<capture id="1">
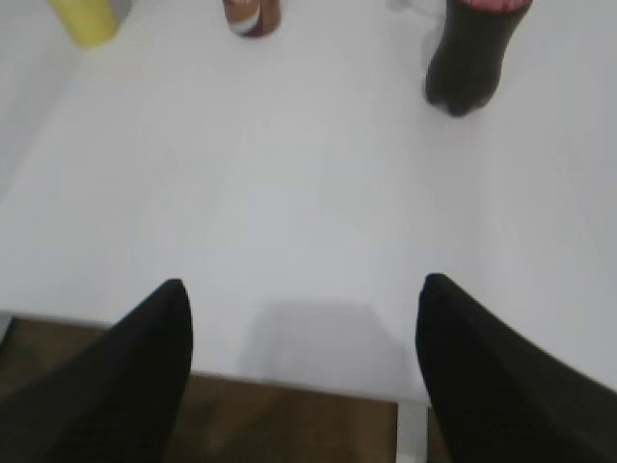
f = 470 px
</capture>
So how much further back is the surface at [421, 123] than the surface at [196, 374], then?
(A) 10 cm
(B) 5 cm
(A) 10 cm
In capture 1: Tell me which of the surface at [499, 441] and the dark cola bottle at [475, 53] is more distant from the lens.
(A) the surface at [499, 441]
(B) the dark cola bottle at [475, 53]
(B) the dark cola bottle at [475, 53]
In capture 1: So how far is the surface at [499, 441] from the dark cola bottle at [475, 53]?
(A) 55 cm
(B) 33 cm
(B) 33 cm
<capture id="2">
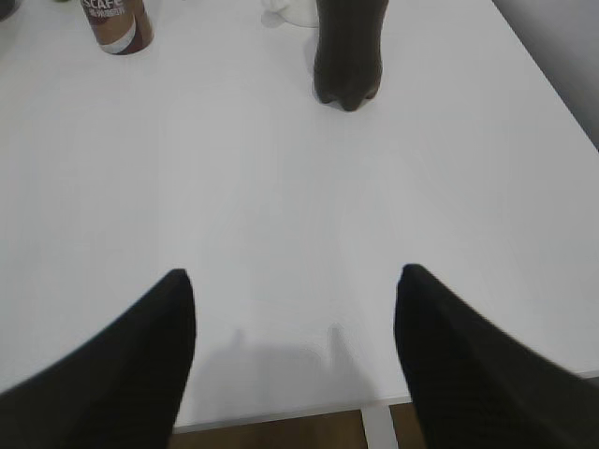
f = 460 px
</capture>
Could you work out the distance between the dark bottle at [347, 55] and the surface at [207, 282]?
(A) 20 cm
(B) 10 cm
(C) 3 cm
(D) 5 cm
(A) 20 cm
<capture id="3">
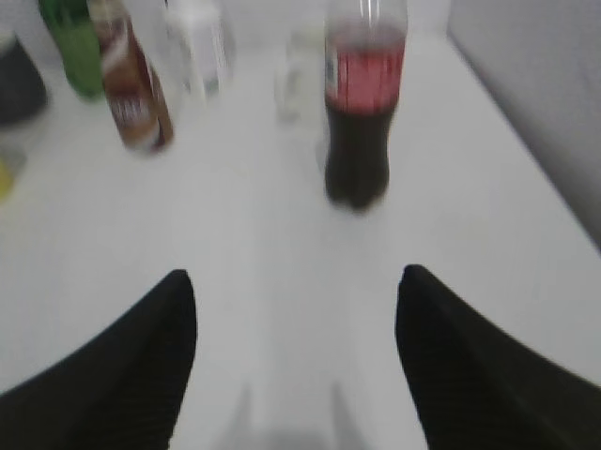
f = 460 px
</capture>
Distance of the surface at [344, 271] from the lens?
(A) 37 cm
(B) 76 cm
(A) 37 cm
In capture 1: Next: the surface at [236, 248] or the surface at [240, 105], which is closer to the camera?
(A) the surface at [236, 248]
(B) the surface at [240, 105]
(A) the surface at [236, 248]
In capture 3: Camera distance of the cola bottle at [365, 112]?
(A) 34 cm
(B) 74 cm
(A) 34 cm
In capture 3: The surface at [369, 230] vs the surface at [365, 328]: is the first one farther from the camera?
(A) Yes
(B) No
(A) Yes
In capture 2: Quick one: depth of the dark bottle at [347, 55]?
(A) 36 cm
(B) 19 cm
(A) 36 cm
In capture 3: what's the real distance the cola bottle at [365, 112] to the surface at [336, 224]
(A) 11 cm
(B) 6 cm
(A) 11 cm
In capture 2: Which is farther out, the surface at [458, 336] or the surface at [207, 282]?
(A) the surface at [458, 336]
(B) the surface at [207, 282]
(B) the surface at [207, 282]
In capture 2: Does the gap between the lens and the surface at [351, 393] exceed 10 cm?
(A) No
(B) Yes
(B) Yes
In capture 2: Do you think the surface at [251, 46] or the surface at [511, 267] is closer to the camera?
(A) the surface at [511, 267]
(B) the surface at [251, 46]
(A) the surface at [511, 267]
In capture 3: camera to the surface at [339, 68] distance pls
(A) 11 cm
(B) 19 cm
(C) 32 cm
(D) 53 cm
(C) 32 cm
